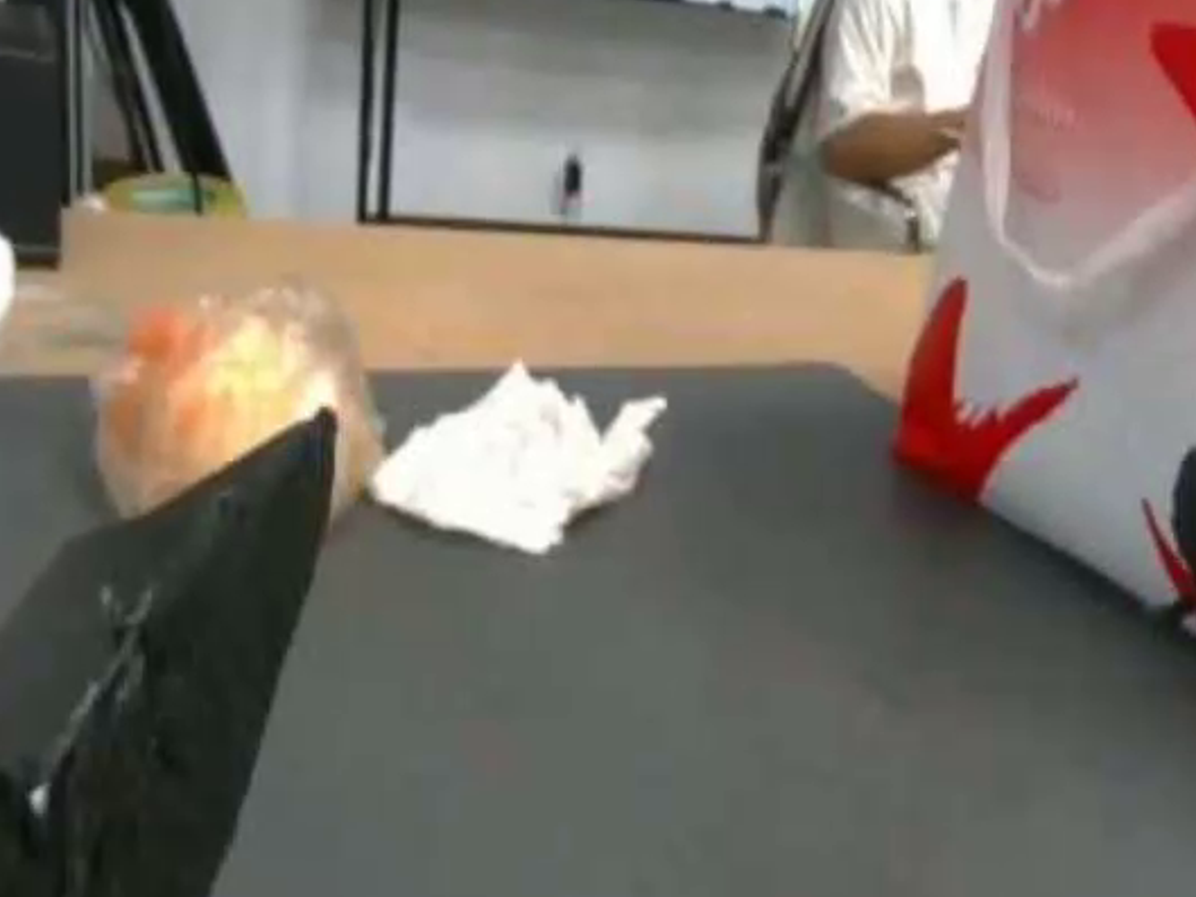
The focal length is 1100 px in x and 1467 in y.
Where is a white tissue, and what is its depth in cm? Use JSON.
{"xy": [512, 464], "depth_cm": 45.5}
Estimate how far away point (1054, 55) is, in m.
0.430
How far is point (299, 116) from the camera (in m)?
2.845
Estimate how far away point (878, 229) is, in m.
2.159
